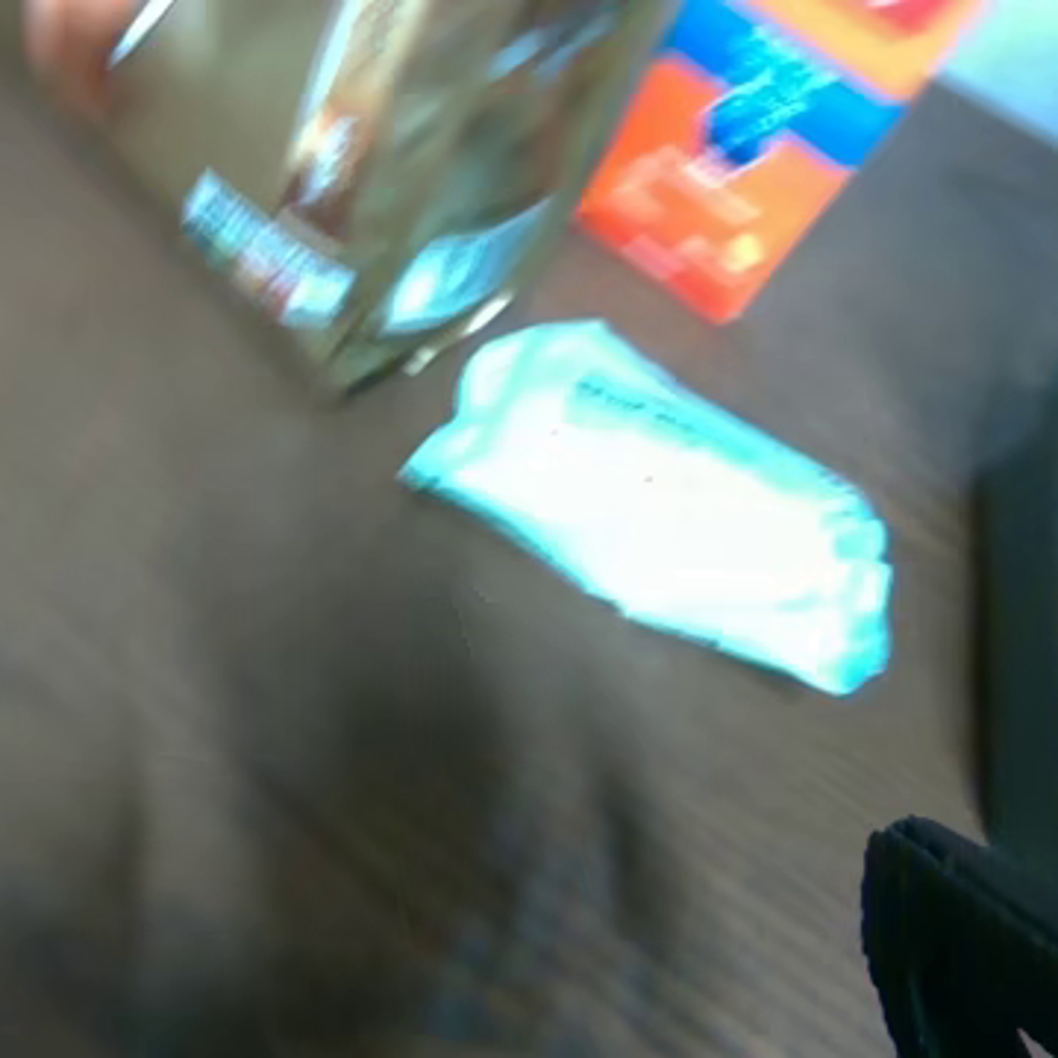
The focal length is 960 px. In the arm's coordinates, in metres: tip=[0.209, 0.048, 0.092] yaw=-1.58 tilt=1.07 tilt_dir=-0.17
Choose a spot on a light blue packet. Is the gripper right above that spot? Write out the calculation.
Light blue packet: pixel (677, 512)
Going straight down, the gripper lands at: (234, 1007)
Gap right in the picture: about 0.094 m
Gap up in the picture: about 0.113 m
Picture right, in the arm's axes = (cos(yaw), sin(yaw)) = (cos(-1.58), sin(-1.58)) = (-0.009, -1.000)
Picture up, in the arm's axes = (-sin(yaw), cos(yaw)) = (1.000, -0.009)
Move = gap right * picture right + gap up * picture up = 0.094 * (-0.009, -1.000) + 0.113 * (1.000, -0.009) = (0.112, -0.095) m
Goal = tip + move = (0.209, 0.048) + (0.112, -0.095) = (0.321, -0.047) m
Length of the move = sqrt(0.112^2 + (-0.095)^2) = 0.147 m
Lined up (within 0.02 m)? 0.147 >= 0.02, so no
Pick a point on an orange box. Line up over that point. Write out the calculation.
Orange box: pixel (783, 83)
Going straight down, the gripper lands at: (234, 1007)
Gap right in the picture: about 0.122 m
Gap up in the picture: about 0.237 m
Picture right, in the arm's axes = (cos(yaw), sin(yaw)) = (cos(-1.58), sin(-1.58)) = (-0.009, -1.000)
Picture up, in the arm's axes = (-sin(yaw), cos(yaw)) = (1.000, -0.009)
Move = gap right * picture right + gap up * picture up = 0.122 * (-0.009, -1.000) + 0.237 * (1.000, -0.009) = (0.236, -0.124) m
Goal = tip + move = (0.209, 0.048) + (0.236, -0.124) = (0.445, -0.076) m
Length of the move = sqrt(0.236^2 + (-0.124)^2) = 0.267 m
Already lined up (within 0.02 m)? 0.267 >= 0.02, so no
